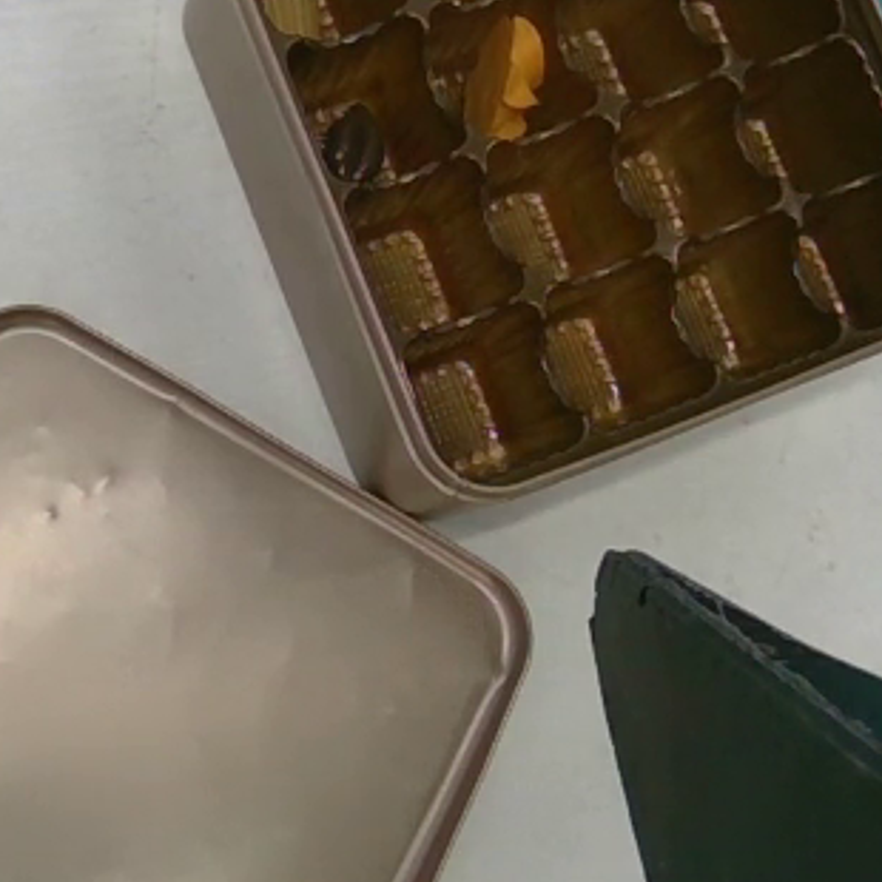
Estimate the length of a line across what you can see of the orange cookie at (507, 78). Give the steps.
True size ≈ 3.5 cm
Edge pixels: (483, 139), (531, 20)
Apparent size = √((531 - 483)² + (139 - 20)²) = 128 px
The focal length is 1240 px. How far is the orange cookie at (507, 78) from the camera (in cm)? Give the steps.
Depth = focal length × true size / apparent size = 1240 × 3.5 / 128 = 33.9 cm
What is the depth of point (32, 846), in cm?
32.9
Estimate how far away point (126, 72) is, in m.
0.37
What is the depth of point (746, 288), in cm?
37.9
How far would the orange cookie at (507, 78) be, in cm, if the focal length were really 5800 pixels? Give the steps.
Depth = focal length × true size / apparent size = 5800 × 3.5 / 128 = 158.6 cm
